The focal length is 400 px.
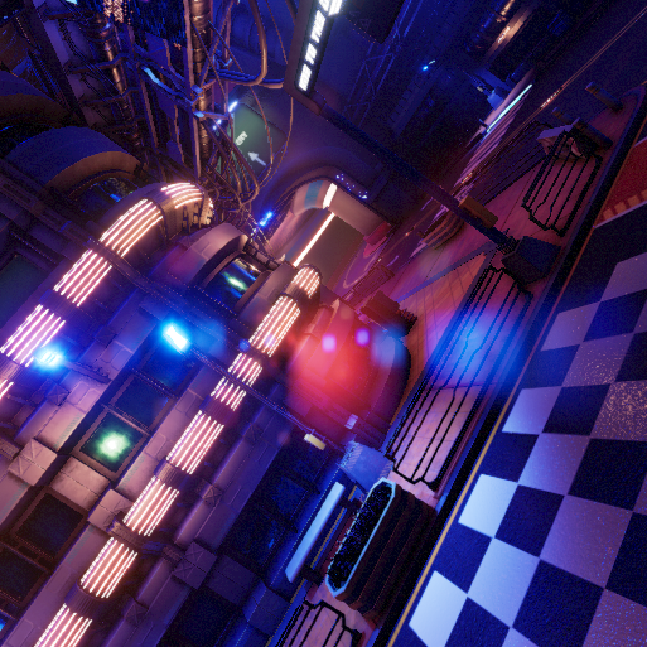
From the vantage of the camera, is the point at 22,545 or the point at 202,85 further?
the point at 202,85

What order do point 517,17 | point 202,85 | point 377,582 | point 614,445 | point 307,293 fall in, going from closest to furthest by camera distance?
point 614,445, point 377,582, point 307,293, point 202,85, point 517,17

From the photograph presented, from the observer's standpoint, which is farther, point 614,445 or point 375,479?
point 375,479

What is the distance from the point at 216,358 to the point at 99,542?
533 cm

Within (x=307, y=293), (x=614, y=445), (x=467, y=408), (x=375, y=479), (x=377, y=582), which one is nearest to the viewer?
(x=614, y=445)

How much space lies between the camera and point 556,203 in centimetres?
1149

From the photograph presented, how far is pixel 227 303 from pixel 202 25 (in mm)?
7898

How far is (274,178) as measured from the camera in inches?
1444

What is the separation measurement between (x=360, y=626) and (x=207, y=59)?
1506 cm

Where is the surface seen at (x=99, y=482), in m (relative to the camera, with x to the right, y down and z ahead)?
(-5.85, 4.14, 9.90)

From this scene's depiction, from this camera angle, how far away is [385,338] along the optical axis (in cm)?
1526

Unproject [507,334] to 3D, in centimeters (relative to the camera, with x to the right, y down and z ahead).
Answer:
(404, 28, 927)

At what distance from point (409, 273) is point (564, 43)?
51.0 feet

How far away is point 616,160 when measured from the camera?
10.3 m

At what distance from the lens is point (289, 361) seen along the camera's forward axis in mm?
11650

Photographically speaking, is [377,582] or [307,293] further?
[307,293]

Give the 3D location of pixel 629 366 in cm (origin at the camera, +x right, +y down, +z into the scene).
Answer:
(439, 64, 613)

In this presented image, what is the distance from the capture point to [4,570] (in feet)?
30.2

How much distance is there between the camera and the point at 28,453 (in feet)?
30.1

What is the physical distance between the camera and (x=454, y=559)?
21.5 feet

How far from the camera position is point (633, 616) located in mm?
4082

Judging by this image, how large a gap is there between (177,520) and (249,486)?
200 centimetres

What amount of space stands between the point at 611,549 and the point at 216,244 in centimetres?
1110
